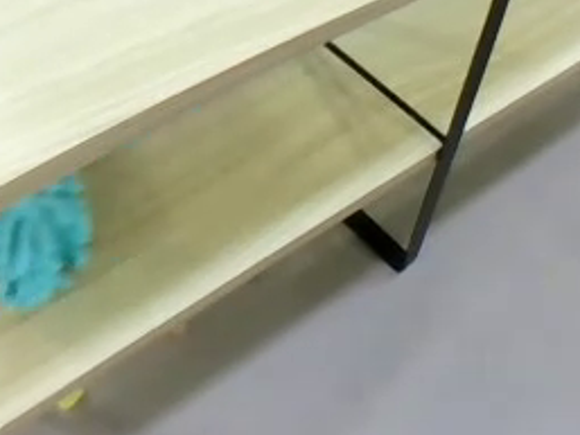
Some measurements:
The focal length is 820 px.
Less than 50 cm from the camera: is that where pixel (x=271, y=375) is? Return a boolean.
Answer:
false
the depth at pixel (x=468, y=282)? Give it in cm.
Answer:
72.5
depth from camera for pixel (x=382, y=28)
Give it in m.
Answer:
0.682
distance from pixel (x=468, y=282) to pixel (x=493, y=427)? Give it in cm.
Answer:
14.0
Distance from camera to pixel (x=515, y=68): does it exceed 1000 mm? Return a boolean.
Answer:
false
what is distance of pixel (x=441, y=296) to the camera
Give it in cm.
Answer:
71.3
